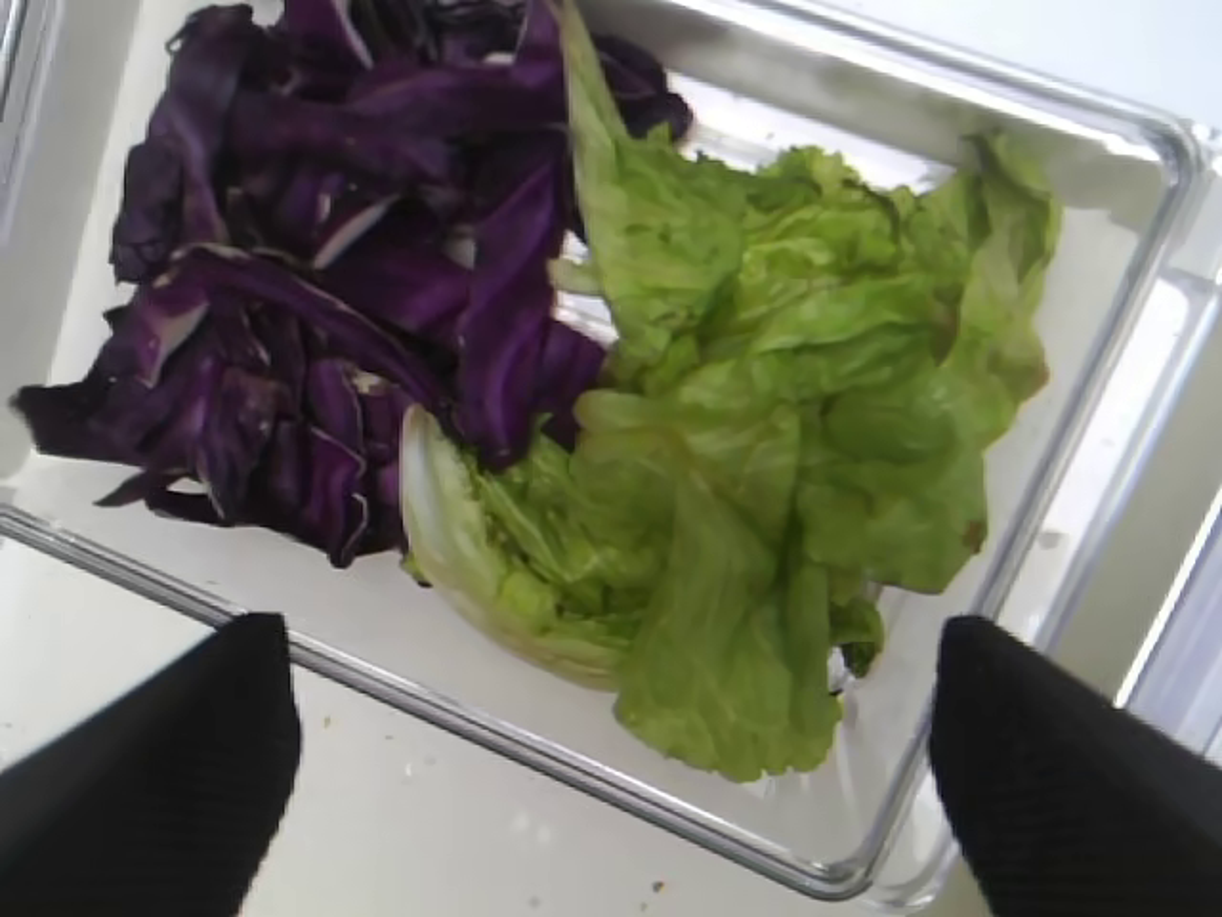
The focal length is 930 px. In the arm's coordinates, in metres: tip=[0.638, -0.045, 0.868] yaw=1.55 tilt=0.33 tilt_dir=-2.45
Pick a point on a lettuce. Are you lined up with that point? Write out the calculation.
Lettuce: at (802, 478)
Spot straight below the gripper: (680, 567)
Offset right in the picture ≈ 0.023 m
Offset up in the picture ≈ 0.017 m
Picture right, in the arm's axes = (cos(yaw), sin(yaw)) = (cos(1.55), sin(1.55)) = (0.021, 1.000)
Picture up, in the arm's axes = (-sin(yaw), cos(yaw)) = (-1.000, 0.021)
Move = offset right × picture right + offset up × picture up = 0.023 × (0.021, 1.000) + 0.017 × (-1.000, 0.021) = (-0.017, 0.023) m
New position = tip + move = (0.638, -0.045) + (-0.017, 0.023) = (0.621, -0.022) m
Length of the move = √((-0.017)² + 0.023²) = 0.029 m
Lined up (within 0.02 m)? 0.029 ≥ 0.02, so no
